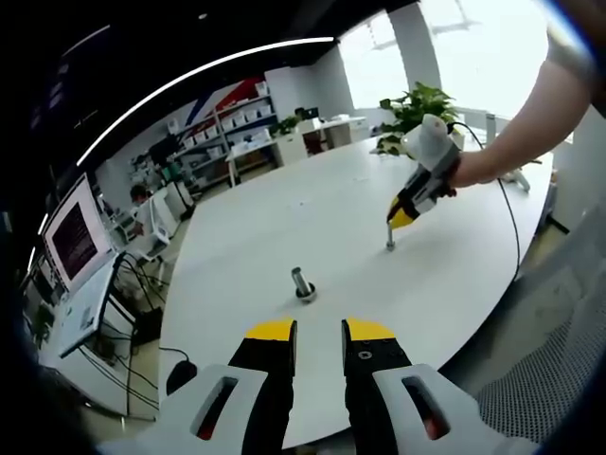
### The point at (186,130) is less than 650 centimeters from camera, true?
Yes.

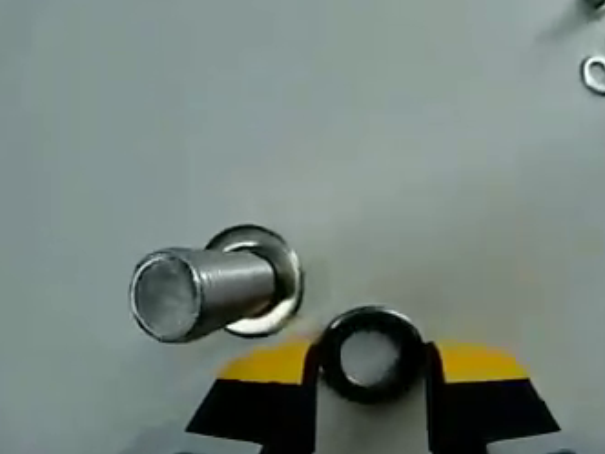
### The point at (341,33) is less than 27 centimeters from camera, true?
Yes.

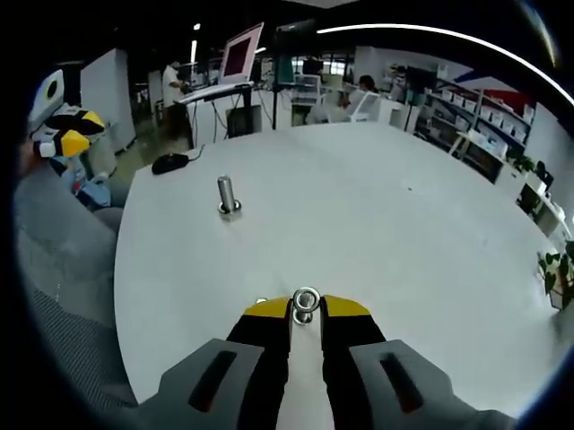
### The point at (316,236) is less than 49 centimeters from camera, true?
Yes.

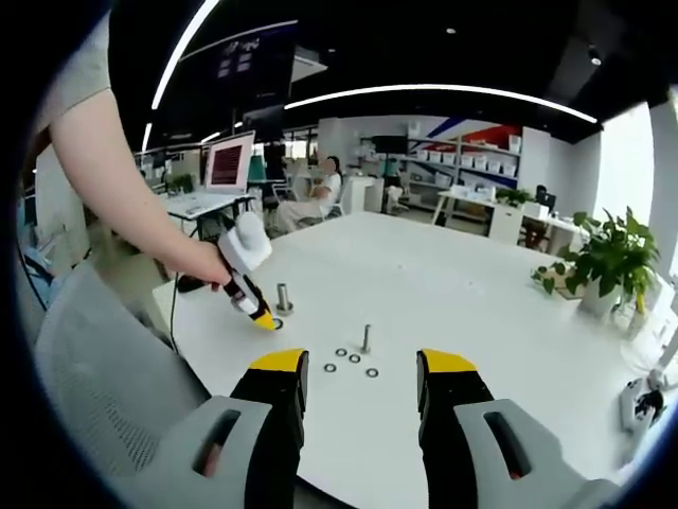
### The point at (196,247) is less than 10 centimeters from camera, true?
No.

